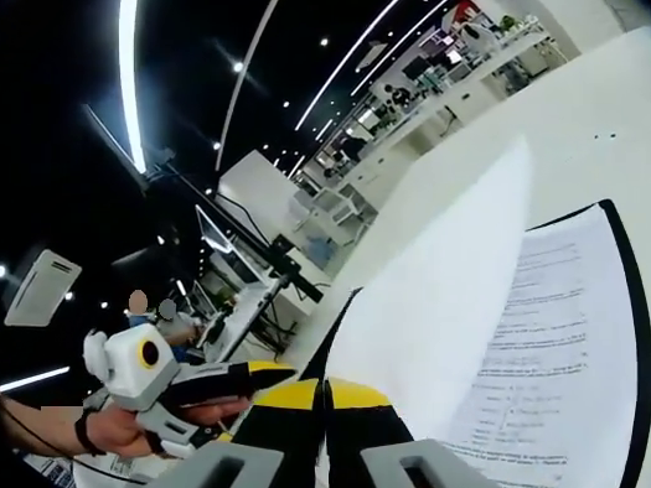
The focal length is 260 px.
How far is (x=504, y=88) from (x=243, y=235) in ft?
14.714

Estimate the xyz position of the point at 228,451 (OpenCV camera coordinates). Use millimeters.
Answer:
(-25, 52, 47)

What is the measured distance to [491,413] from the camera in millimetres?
129

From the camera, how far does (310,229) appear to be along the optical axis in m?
4.287

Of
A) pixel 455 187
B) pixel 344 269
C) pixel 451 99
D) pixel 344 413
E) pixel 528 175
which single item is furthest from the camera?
pixel 451 99

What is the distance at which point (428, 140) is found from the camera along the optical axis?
2.976 metres

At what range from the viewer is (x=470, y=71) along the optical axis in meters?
2.785

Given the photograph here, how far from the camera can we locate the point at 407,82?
494.8cm

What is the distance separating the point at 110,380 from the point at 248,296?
59.4 cm

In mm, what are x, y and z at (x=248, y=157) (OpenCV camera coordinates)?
(-1493, -1722, 4828)

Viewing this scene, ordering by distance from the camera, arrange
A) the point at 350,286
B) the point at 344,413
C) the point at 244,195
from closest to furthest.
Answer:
the point at 344,413, the point at 350,286, the point at 244,195

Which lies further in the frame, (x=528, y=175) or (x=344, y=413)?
(x=528, y=175)

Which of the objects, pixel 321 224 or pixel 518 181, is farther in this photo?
pixel 321 224

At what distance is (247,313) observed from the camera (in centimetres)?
58.5

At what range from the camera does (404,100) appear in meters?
4.865

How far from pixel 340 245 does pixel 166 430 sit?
12.199 ft

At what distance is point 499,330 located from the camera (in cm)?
18.2

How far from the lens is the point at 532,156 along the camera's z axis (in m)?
0.323

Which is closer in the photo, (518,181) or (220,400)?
(220,400)

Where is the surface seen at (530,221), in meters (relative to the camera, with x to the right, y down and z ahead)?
(0.246, -0.034, 0.245)

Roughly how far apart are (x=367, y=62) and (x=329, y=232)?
4.334m

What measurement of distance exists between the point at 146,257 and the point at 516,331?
6.236 ft

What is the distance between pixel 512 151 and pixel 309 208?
11.391ft
